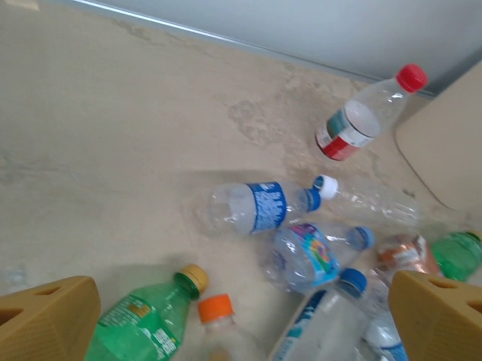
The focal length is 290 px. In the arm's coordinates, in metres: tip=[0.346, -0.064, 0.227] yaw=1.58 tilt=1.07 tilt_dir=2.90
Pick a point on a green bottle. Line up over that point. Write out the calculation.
Green bottle: pixel (143, 327)
Spot straight below the gripper: (152, 326)
Error right in the image ≈ -0.006 m
Error up in the image ≈ -0.002 m
Image right, in the arm's axes = (cos(yaw), sin(yaw)) = (cos(1.58), sin(1.58)) = (-0.009, 1.000)
Image up, in the arm's axes = (-sin(yaw), cos(yaw)) = (-1.000, -0.009)
Move = error right × image right + error up × image up = -0.006 × (-0.009, 1.000) + (-0.002) × (-1.000, -0.009) = (0.002, -0.006) m
New position = tip + move = (0.346, -0.064) + (0.002, -0.006) = (0.348, -0.070) m
Length of the move = √(0.002² + (-0.006)²) = 0.006 m
Lined up before the move (within 0.02 m)? 0.006 < 0.02, so yes
